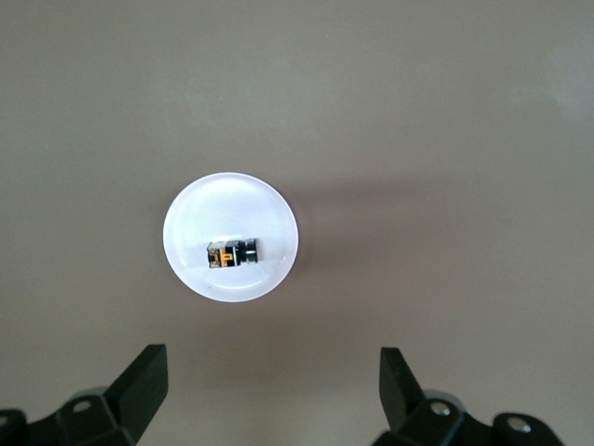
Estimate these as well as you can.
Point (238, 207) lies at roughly 0.503m from the camera.
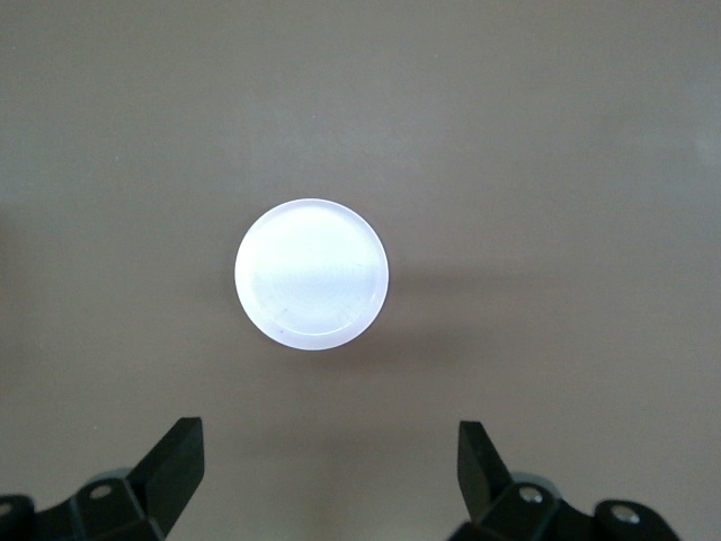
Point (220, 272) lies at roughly 0.538m from the camera.
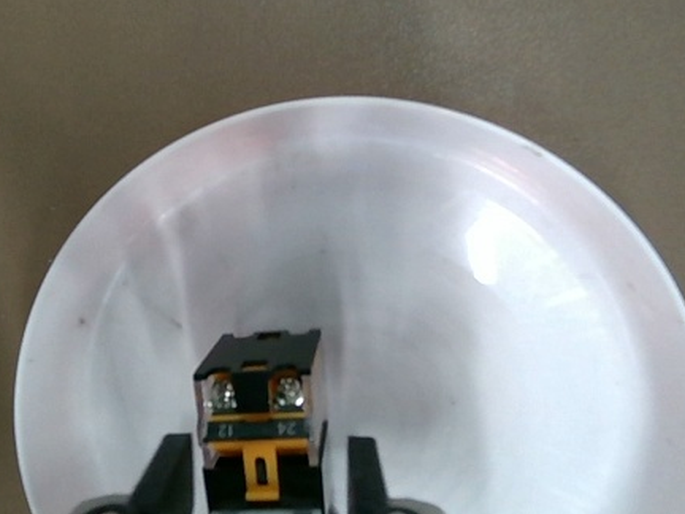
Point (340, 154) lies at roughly 0.156m from the camera.
